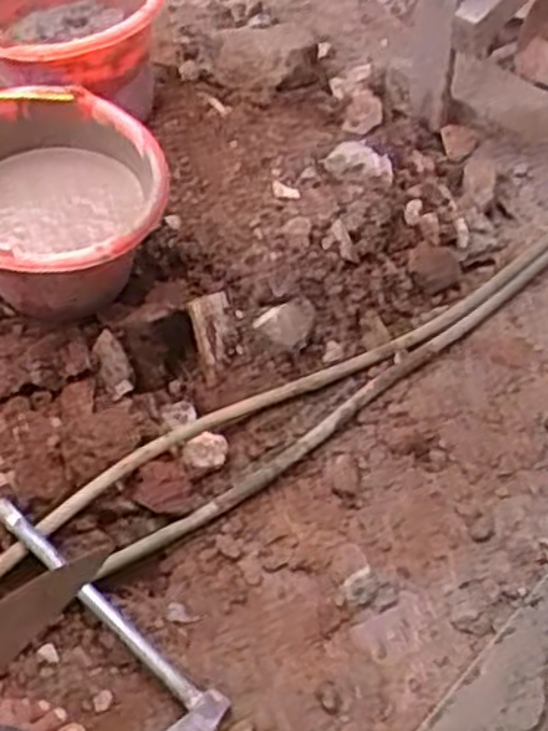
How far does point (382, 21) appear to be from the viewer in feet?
5.37

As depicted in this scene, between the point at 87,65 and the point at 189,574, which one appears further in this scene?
the point at 87,65

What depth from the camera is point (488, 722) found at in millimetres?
884

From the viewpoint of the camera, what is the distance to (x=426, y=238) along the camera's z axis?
1302 millimetres

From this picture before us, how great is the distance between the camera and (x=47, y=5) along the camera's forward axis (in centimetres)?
137.7

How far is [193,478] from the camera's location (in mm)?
1091

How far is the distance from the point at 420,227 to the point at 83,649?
709 millimetres

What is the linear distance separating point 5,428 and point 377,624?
0.49m

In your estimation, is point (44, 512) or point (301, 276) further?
point (301, 276)

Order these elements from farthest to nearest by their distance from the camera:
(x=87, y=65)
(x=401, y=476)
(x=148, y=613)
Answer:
1. (x=87, y=65)
2. (x=401, y=476)
3. (x=148, y=613)

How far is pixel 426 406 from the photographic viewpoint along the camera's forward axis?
1.18 m

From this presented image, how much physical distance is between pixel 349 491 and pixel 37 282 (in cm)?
49.0

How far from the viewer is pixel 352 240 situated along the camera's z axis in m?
1.25

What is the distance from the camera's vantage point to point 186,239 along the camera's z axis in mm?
1271

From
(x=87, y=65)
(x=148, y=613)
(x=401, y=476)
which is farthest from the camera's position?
(x=87, y=65)

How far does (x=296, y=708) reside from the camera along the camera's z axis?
954 mm

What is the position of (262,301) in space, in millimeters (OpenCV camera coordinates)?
(-14, -81, 1201)

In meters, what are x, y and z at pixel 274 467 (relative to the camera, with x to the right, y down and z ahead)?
(0.001, 0.124, 1.135)

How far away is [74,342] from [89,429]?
126 millimetres

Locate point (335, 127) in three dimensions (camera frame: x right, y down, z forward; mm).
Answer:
(89, -343, 1366)

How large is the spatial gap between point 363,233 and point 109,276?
1.118 ft

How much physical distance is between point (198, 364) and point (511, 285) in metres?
0.46

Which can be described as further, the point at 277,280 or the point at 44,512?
the point at 277,280
